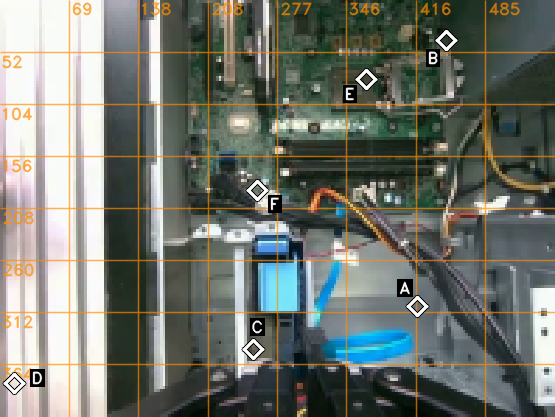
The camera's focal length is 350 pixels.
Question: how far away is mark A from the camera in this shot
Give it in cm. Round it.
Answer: approx. 34 cm

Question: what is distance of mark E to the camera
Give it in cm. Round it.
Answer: approx. 33 cm

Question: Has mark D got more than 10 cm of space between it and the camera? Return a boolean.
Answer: true

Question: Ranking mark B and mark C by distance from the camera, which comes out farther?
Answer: mark B

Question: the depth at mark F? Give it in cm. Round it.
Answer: approx. 32 cm

